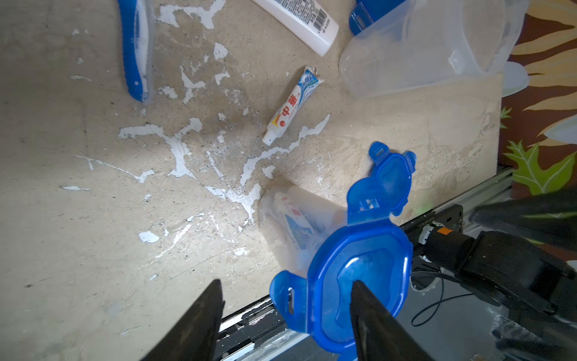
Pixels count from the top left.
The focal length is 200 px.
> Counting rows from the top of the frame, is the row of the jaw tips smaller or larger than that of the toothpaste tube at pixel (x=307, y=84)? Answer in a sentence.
The row number is larger for the jaw tips.
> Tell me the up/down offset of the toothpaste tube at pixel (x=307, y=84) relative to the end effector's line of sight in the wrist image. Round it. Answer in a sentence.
You need 0.07 m up.
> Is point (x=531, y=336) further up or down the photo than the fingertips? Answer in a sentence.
In the photo, point (x=531, y=336) appears further down.
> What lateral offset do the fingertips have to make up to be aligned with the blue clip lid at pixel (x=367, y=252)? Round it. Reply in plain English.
0.05 m right to line up with the blue clip lid at pixel (x=367, y=252).
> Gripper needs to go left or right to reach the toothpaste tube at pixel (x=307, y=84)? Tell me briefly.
Right, I think.
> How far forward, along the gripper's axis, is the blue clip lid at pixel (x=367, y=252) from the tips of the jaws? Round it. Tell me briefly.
0.03 m in the pointing direction.
